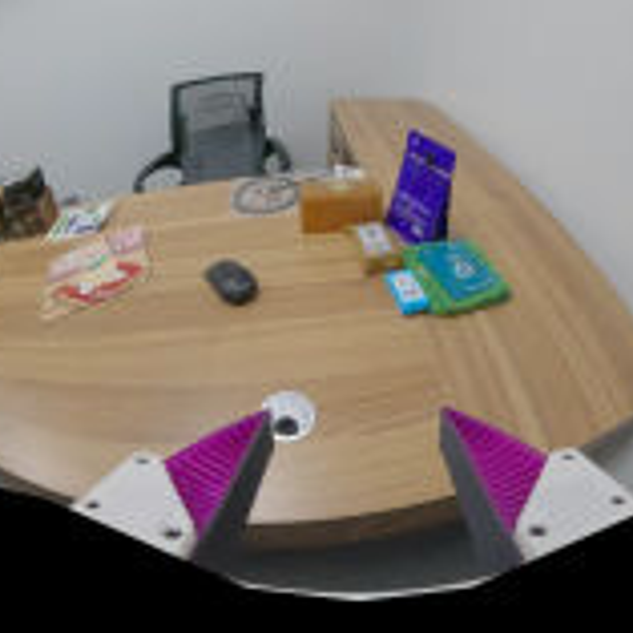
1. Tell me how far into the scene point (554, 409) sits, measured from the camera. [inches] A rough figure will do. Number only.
16
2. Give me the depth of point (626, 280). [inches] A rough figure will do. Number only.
21
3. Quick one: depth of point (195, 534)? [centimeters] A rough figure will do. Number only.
7
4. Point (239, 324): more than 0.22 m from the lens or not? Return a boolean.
true
